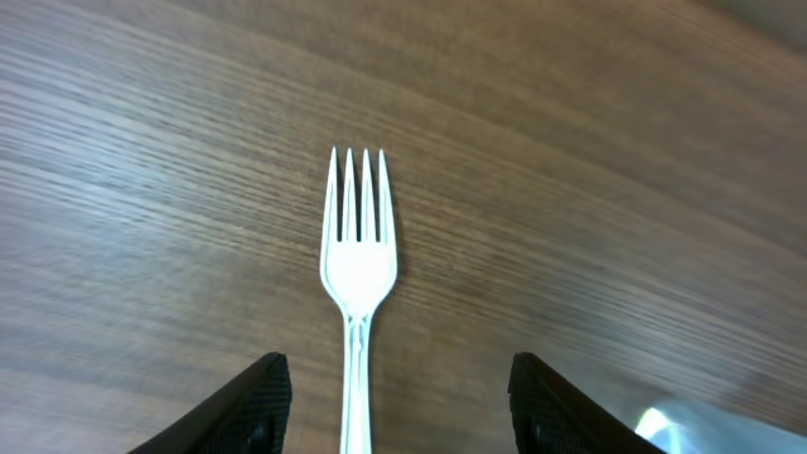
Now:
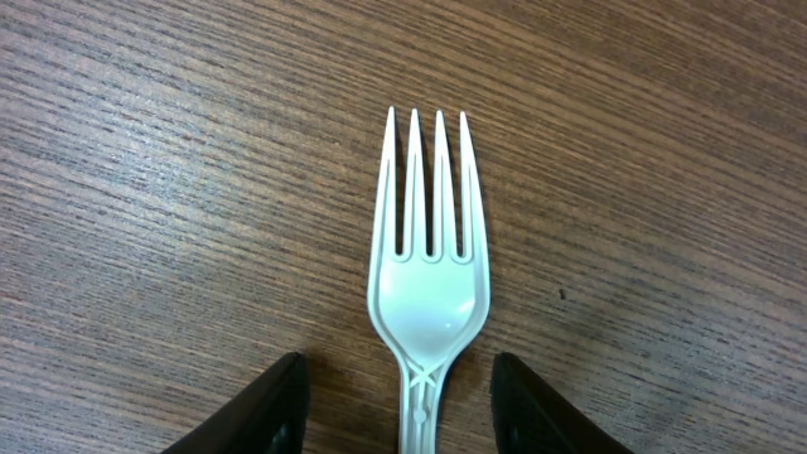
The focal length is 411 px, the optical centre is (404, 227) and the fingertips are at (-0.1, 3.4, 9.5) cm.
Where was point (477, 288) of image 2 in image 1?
[391, 263]
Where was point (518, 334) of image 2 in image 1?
[421, 293]
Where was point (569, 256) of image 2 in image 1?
[454, 242]
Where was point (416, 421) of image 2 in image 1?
[355, 351]
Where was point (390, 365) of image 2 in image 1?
[337, 314]
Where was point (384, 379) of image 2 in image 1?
[334, 324]
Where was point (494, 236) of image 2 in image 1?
[404, 230]
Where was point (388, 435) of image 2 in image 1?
[337, 360]
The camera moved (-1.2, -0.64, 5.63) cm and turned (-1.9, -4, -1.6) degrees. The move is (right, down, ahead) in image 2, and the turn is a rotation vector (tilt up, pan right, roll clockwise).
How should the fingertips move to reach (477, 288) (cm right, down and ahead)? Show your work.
In image 1: (391, 263)
Lens distortion: small
With the camera's turn undone = (391, 263) rotated by (1.9, 4, 1.6) degrees = (419, 249)
Shift in x = 419 - 477 = -58 px
Pixels from centre = 419 - 404 = 15 px
Depth = (focal length · move right - pixels from centre · move ahead) / shift = (411 · (-1.2) - 15 · 5.63) / (-58) = (-493.2 - 84.45) / (-58) = -577.65 / (-58) = 10.0 cm
Right of the camera = (x - centre x) · depth / focal length = (477 - 404) · 10.0 / 411 = 1.8 cm
Down from the camera = (y - centre y) · depth / focal length = (288 - 227) · 10.0 / 411 = 1.5 cm
From the fingertips = (right, down, depth) - fingertips = (1.8, 1.5, 10.0) - (-0.1, 3.4, 9.5) = (1.9, -1.9, 0.5) cm
Between the fingers? maybe
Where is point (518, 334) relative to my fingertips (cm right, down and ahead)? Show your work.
In image 1: (421, 293)
Lens distortion: small
With the camera's turn undone = (421, 293) rotated by (1.9, 4, 1.6) degrees = (448, 280)
Shift in x = 448 - 518 = -70 px
Pixels from centre = 448 - 404 = 44 px
Depth = (focal length · move right - pixels from centre · move ahead) / shift = (411 · (-1.2) - 44 · 5.63) / (-70) = (-493.2 - 247.72) / (-70) = -740.92 / (-70) = 10.6 cm
Right of the camera = (x - centre x) · depth / focal length = (518 - 404) · 10.6 / 411 = 2.9 cm
Down from the camera = (y - centre y) · depth / focal length = (334 - 227) · 10.6 / 411 = 2.8 cm
From the fingertips = (right, down, depth) - fingertips = (2.9, 2.8, 10.6) - (-0.1, 3.4, 9.5) = (3.0, -0.6, 1.1) cm
Between the fingers? maybe
